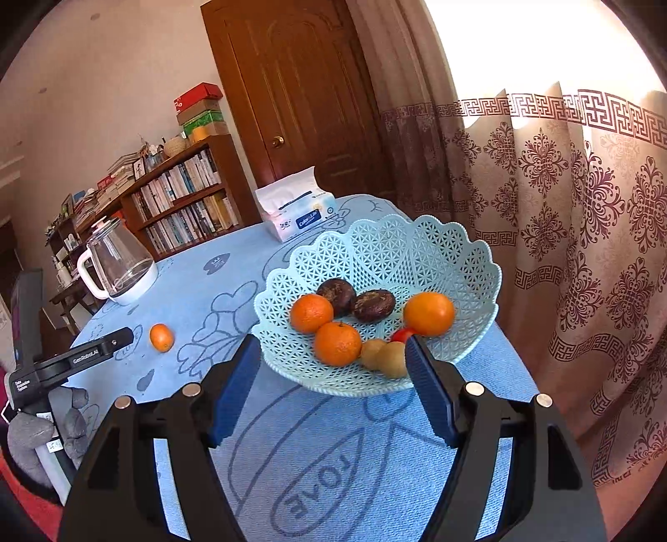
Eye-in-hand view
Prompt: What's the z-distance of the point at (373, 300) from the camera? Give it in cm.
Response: 22.4 cm

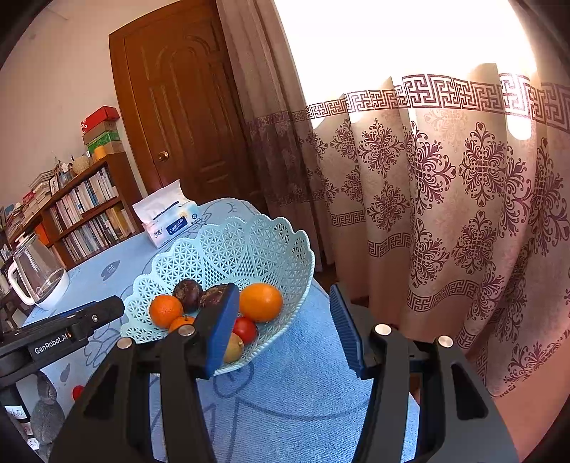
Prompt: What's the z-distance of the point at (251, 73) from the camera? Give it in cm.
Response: 80.4 cm

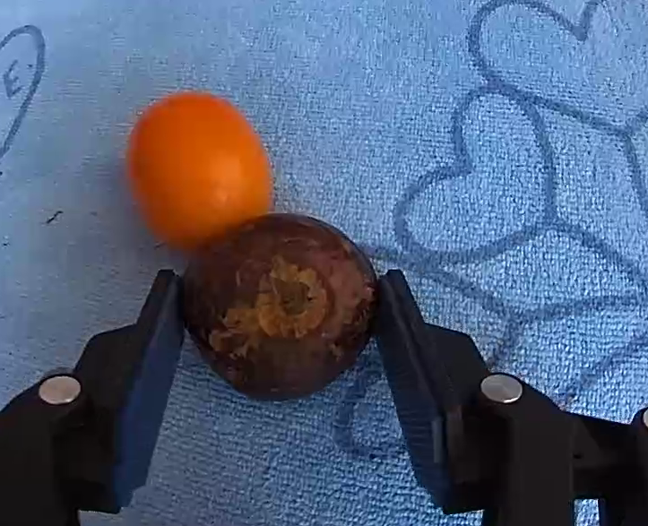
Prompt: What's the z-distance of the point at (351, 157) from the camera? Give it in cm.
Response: 14.7 cm

